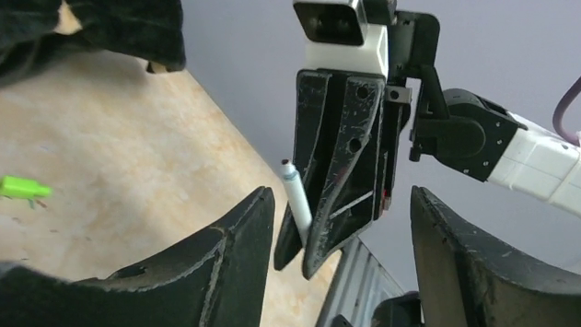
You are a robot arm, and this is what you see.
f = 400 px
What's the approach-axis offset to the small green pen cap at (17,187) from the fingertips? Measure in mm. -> About 100 millimeters, forward only.
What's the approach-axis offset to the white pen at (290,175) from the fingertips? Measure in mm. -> About 33 millimeters, forward only.
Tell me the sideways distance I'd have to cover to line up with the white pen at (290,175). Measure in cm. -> 2.5 centimeters to the left, more or less.
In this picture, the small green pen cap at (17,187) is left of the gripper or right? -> Should be left.
